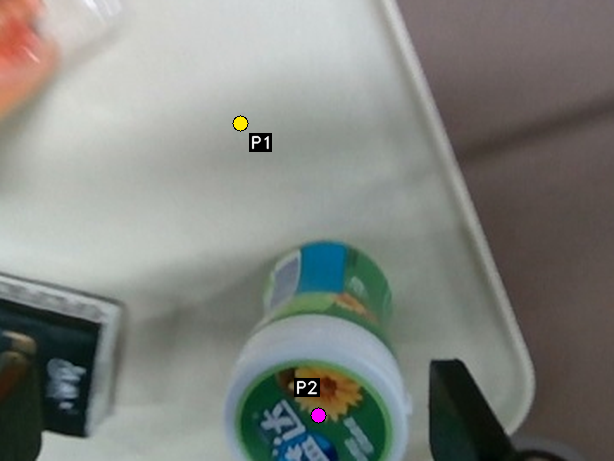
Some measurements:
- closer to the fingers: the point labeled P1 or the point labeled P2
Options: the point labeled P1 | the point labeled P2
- the point labeled P2
